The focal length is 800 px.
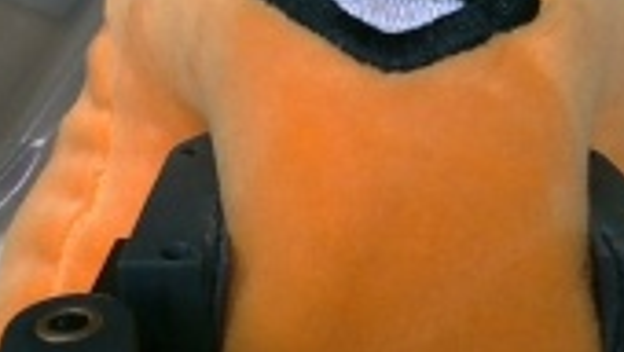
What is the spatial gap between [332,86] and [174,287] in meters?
0.027

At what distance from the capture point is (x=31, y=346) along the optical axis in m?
0.069

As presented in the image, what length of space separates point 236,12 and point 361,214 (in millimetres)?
30

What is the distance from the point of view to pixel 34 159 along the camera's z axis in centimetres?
21.9

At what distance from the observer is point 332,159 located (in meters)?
0.083

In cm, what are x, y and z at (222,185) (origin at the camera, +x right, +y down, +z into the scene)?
(-1.0, 0.1, 8.9)

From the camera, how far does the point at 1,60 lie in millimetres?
233

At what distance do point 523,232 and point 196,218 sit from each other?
3.4 centimetres

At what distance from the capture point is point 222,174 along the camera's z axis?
0.292 feet

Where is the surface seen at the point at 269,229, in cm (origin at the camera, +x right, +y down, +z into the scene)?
(-0.4, 0.5, 8.1)

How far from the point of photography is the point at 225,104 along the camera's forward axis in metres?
0.090

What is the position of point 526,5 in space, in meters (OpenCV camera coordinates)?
(0.025, -0.020, 0.092)

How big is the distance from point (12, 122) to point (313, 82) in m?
0.162

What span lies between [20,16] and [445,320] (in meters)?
0.197

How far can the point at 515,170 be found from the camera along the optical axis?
83 millimetres

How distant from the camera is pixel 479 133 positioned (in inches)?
3.30

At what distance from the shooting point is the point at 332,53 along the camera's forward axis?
0.289 ft
